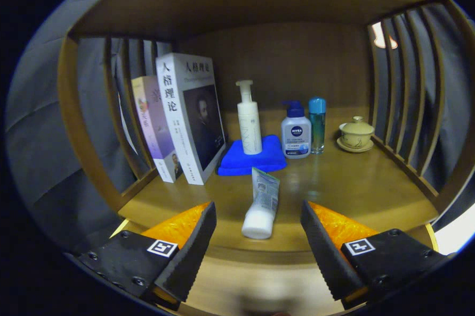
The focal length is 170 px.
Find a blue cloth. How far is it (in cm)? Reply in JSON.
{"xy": [236, 164], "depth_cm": 33.0}
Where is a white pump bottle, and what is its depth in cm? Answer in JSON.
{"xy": [248, 115], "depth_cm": 35.1}
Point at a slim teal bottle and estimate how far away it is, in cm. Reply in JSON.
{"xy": [317, 103], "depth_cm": 33.3}
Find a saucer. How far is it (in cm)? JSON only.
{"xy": [350, 149], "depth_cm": 34.8}
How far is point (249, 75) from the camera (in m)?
0.420
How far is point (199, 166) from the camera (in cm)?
29.2
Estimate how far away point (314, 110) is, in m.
0.342
